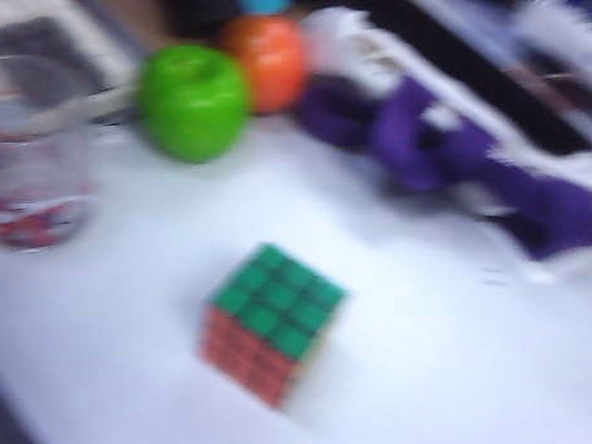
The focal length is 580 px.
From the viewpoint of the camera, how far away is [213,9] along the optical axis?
467mm

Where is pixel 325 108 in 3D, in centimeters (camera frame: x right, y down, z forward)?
(2.4, -9.1, 46.7)

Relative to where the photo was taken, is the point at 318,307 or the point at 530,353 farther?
the point at 530,353

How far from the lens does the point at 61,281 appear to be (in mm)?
345

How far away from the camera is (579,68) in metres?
0.499

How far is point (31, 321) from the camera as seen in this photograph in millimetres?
324

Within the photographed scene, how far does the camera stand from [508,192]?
428 millimetres

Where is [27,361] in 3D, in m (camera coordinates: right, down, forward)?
(-0.143, 0.075, 0.308)

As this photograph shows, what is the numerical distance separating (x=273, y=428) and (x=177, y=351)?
0.229ft

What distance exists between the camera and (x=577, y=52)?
1.631ft

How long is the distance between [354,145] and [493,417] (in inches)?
9.57

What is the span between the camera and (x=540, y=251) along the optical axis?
1.417ft

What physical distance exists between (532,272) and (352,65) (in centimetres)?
20.9

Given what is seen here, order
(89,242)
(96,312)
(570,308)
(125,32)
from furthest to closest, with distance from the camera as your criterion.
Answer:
(125,32) > (570,308) > (89,242) > (96,312)

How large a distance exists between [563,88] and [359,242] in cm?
25.4

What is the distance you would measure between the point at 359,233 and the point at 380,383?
0.396 ft

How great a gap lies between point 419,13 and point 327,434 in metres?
0.368

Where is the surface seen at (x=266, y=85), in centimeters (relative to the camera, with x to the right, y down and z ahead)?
(-2.3, -10.6, 45.5)

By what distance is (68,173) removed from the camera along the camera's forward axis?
0.331 meters

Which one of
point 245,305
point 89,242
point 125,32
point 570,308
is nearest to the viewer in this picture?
point 245,305

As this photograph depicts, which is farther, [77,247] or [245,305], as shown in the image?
[77,247]

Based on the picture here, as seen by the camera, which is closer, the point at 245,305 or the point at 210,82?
the point at 245,305

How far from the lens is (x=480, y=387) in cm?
35.5
